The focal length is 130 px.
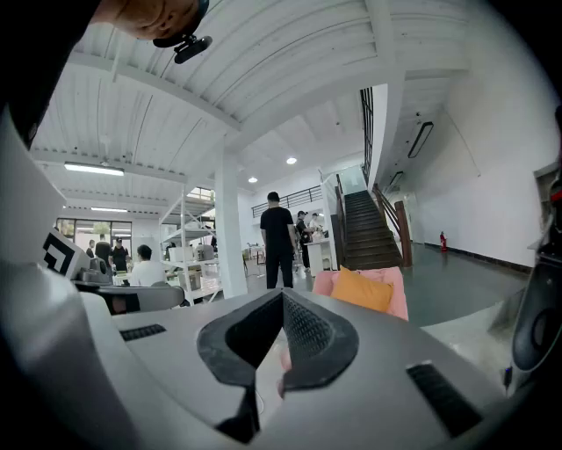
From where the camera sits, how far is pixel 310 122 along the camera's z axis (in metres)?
4.257

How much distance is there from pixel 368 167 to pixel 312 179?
10.074 feet

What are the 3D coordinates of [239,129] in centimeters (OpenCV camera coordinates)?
(-61.0, -134.1, 157.5)

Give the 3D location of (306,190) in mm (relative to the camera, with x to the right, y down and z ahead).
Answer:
(1282, -1904, 6961)

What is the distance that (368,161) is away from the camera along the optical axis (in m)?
3.987

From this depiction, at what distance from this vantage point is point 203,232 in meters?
1.738

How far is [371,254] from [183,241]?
348.2cm

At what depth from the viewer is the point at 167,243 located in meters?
2.232

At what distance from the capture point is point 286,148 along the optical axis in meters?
5.396

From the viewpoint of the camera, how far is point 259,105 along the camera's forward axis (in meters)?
1.368

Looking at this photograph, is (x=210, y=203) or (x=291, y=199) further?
(x=291, y=199)

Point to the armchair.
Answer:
(399,302)

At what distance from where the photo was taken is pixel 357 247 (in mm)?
3030

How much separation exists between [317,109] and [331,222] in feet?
13.393

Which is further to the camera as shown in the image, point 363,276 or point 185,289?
point 185,289

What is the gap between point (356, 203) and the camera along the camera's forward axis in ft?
15.742

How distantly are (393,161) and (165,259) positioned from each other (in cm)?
583.8
